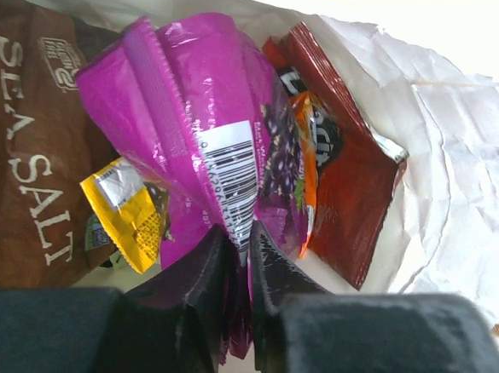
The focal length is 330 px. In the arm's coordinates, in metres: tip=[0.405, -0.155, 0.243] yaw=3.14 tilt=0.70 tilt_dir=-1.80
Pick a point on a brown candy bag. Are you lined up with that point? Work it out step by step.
Brown candy bag: at (42, 145)
Where the gripper would land if lowered vertically: (239, 227)
Offset right in the image ≈ -0.103 m
Offset up in the image ≈ 0.034 m
Image right, in the arm's axes = (cos(yaw), sin(yaw)) = (cos(3.14), sin(3.14)) = (-1.000, 0.002)
Image up, in the arm's axes = (-sin(yaw), cos(yaw)) = (-0.002, -1.000)
Move = offset right × image right + offset up × image up = -0.103 × (-1.000, 0.002) + 0.034 × (-0.002, -1.000) = (0.103, -0.034) m
New position = tip + move = (0.405, -0.155) + (0.103, -0.034) = (0.508, -0.189) m
Length of the move = √(0.103² + (-0.034)²) = 0.108 m
Lined up (within 0.02 m)? 0.108 ≥ 0.02, so no
